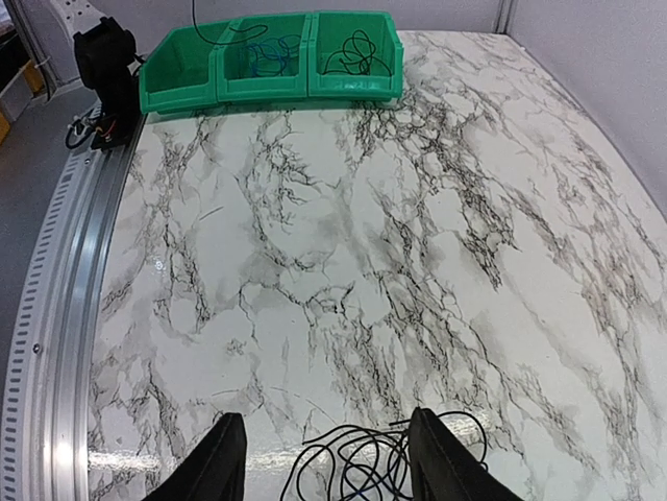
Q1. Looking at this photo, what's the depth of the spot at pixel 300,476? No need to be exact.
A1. 23cm

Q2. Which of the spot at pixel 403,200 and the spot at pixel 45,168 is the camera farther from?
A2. the spot at pixel 45,168

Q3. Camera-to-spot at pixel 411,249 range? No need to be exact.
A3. 33cm

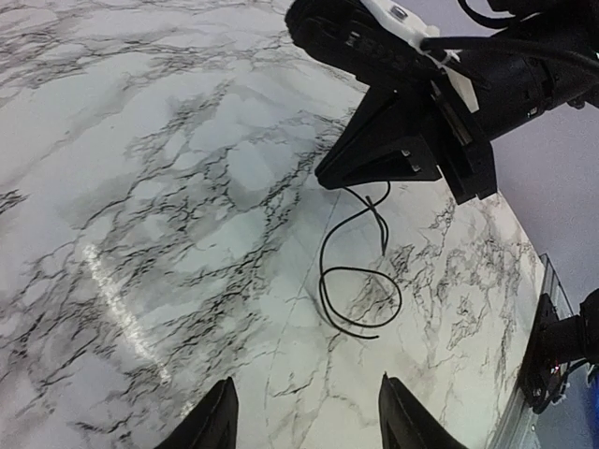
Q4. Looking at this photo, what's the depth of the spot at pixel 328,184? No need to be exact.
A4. 21cm

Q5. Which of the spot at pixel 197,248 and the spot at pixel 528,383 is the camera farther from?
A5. the spot at pixel 528,383

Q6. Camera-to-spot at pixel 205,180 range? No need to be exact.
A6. 21cm

